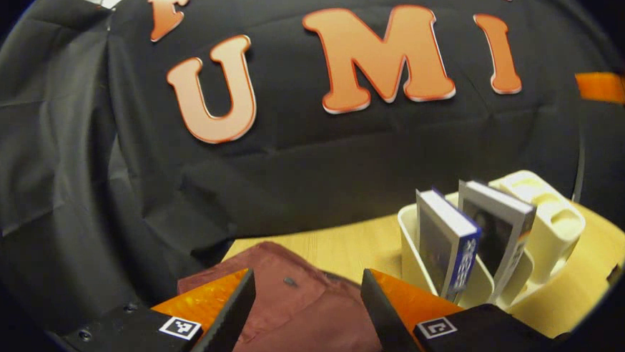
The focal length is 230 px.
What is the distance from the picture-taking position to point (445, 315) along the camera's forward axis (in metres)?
0.074

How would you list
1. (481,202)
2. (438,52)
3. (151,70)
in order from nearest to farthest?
(481,202), (438,52), (151,70)

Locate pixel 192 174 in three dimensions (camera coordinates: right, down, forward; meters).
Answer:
(-0.371, -0.001, 0.637)

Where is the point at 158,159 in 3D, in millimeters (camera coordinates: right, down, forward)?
(-490, -53, 609)

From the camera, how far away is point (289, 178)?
0.650 m

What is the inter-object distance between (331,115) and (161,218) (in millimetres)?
625

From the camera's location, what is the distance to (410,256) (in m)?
0.358

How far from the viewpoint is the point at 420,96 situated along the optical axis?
502 mm

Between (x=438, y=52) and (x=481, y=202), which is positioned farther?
(x=438, y=52)

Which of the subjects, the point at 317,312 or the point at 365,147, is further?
the point at 365,147

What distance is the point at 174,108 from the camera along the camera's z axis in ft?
1.883

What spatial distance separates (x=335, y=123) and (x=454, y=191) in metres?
0.445

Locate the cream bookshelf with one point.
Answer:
(552, 222)

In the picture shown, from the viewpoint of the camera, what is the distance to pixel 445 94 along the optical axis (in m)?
0.480

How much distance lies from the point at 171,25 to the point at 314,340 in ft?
3.290

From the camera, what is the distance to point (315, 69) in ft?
1.702

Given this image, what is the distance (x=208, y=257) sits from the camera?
0.681 meters

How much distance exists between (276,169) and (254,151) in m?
0.085

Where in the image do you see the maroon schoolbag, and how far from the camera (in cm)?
(295, 322), 33.6 cm
